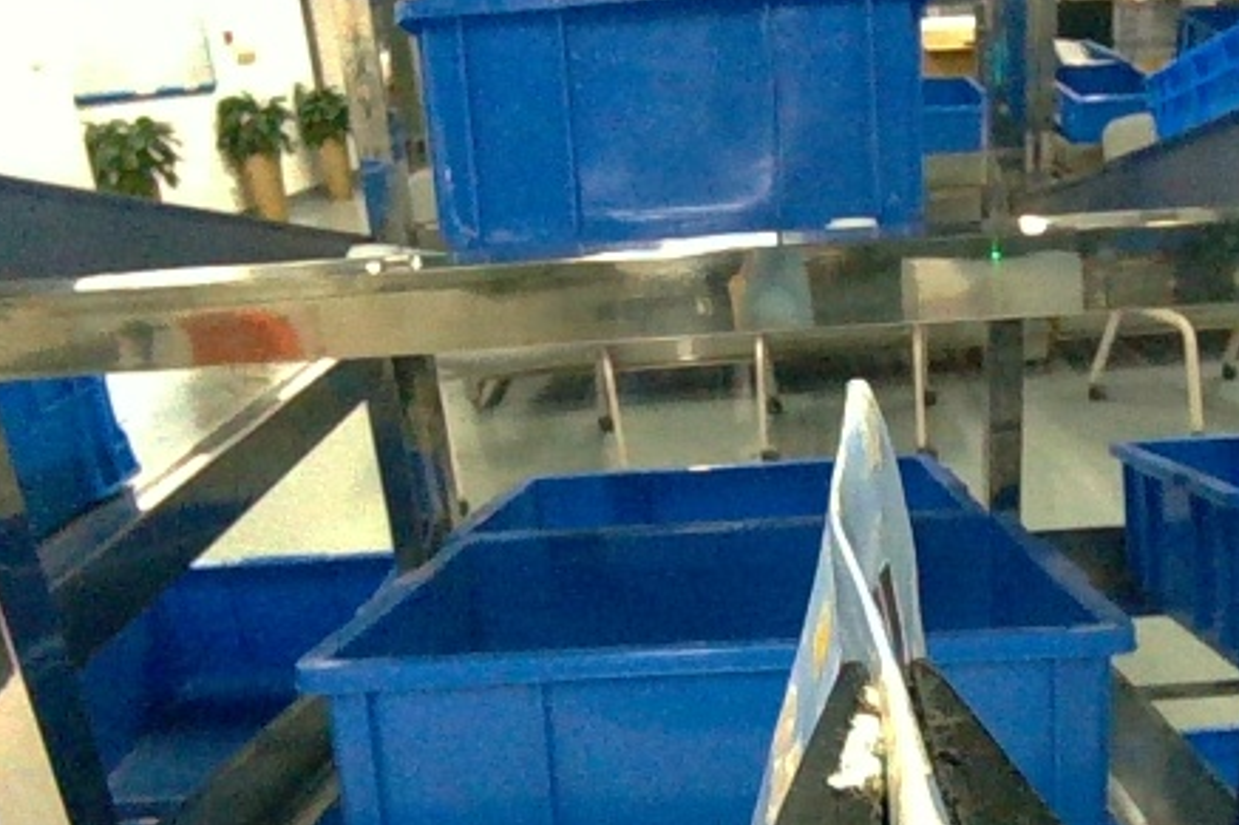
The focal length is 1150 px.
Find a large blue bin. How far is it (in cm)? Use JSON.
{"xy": [732, 103], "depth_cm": 75.9}
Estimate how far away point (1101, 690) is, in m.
0.651
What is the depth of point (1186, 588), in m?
1.147
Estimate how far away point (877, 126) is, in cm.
76.4
